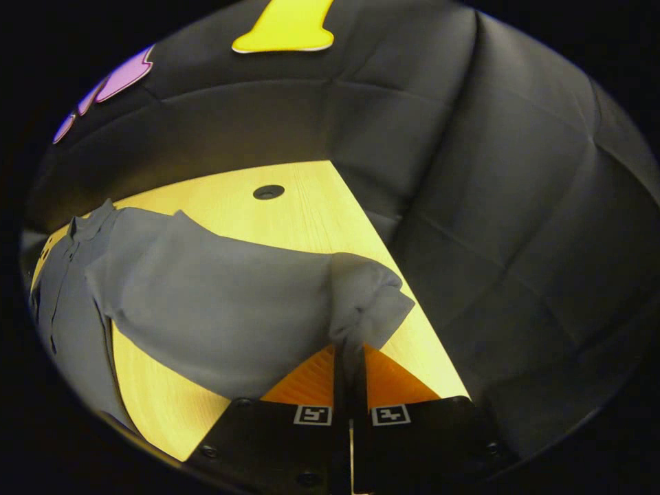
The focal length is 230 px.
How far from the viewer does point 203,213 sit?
13.62 inches

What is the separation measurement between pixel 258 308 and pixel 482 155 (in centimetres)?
52.5

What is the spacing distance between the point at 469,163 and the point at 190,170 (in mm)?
651

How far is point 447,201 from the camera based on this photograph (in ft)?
1.57

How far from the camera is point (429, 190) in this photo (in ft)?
1.69

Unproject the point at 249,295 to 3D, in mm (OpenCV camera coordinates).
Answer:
(-88, 59, 222)

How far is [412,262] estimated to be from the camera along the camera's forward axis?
2.062ft

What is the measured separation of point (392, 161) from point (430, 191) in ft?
0.45

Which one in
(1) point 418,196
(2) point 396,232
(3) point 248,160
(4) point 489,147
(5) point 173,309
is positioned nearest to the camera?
(5) point 173,309

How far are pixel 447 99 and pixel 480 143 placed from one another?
0.498ft

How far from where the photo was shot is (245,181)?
1.412 feet

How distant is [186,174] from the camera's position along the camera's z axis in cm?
43.3

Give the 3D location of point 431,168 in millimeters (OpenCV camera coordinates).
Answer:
(261, -236, 500)

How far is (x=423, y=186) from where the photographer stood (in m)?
0.53

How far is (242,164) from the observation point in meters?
0.47

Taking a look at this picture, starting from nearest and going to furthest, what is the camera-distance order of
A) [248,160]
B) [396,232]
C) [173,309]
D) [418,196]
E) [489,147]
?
[173,309], [489,147], [248,160], [418,196], [396,232]

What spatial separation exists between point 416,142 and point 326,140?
235mm

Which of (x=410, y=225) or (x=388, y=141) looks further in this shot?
(x=410, y=225)

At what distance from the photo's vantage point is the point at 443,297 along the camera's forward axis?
0.57 metres

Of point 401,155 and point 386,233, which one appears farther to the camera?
point 386,233

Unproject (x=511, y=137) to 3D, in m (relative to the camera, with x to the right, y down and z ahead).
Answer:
(0.368, -0.266, 0.280)

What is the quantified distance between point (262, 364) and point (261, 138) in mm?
479

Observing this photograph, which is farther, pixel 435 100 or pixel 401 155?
pixel 401 155
